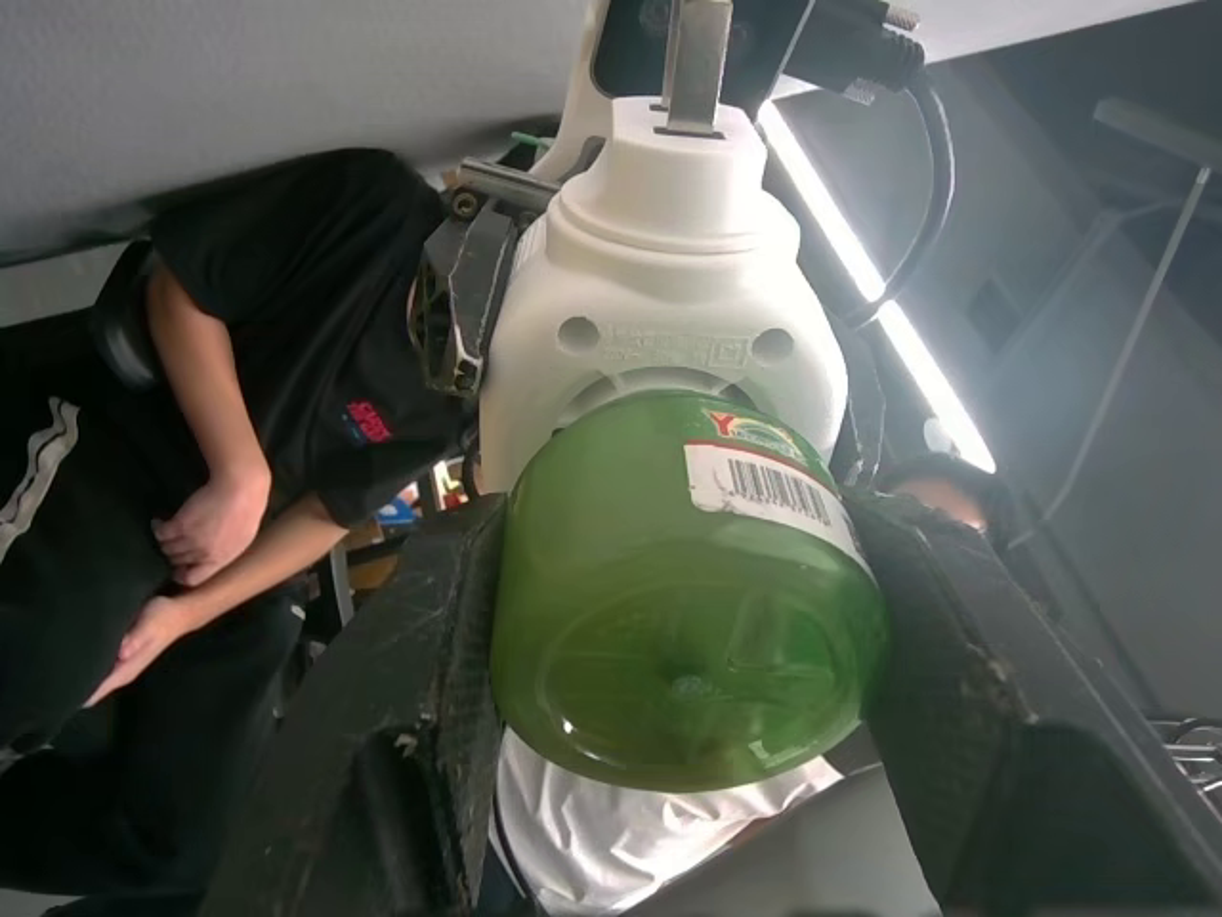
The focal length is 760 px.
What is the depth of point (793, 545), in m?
0.070
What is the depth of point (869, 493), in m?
0.086
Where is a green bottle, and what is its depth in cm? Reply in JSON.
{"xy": [690, 639], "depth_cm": 7.2}
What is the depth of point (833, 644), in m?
0.072
